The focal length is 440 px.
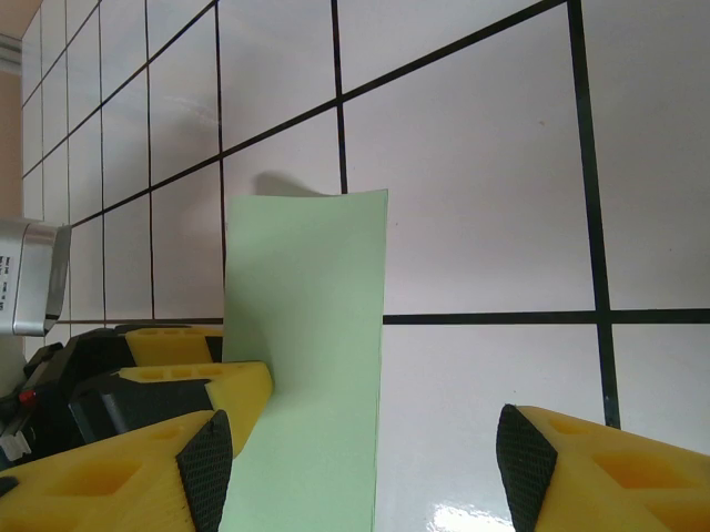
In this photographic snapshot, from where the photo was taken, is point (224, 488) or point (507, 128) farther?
point (507, 128)

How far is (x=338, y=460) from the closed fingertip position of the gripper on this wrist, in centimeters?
11.7

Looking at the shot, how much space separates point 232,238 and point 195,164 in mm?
68

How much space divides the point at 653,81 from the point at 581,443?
10.4cm

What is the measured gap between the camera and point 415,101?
0.172 metres

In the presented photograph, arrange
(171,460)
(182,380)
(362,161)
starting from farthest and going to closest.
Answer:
1. (362,161)
2. (182,380)
3. (171,460)

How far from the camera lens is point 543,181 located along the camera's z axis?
5.50 inches

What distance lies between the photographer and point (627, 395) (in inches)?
4.85

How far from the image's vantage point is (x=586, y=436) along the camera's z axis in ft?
0.243

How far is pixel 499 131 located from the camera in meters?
0.149

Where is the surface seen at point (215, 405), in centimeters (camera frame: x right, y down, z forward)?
(-5.4, 5.2, 17.0)

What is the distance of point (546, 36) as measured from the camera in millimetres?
139

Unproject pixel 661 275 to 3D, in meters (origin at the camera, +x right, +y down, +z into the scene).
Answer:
(0.084, 0.001, 0.118)

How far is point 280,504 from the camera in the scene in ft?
0.739

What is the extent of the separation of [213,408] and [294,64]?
0.551 feet

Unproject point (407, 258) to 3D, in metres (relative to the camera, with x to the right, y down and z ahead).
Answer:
(0.021, -0.005, 0.174)

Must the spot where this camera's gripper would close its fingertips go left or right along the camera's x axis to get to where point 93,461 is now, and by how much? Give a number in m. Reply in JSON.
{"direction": "left", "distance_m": 0.045}

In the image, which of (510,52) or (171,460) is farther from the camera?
(510,52)

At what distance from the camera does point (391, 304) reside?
0.179 metres

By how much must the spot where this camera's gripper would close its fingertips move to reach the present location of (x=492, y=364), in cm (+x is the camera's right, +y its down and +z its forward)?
(4.5, -0.2, 5.7)

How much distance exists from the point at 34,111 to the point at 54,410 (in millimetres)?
567

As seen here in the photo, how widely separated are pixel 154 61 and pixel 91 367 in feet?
0.785

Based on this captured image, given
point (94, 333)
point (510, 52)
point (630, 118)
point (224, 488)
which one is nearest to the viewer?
point (224, 488)

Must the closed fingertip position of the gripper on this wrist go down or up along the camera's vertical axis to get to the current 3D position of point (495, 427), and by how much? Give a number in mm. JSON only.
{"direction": "down", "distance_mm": 19}

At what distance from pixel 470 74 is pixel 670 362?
0.367 ft

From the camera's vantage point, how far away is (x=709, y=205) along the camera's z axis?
0.112 metres

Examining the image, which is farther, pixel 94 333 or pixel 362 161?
pixel 94 333
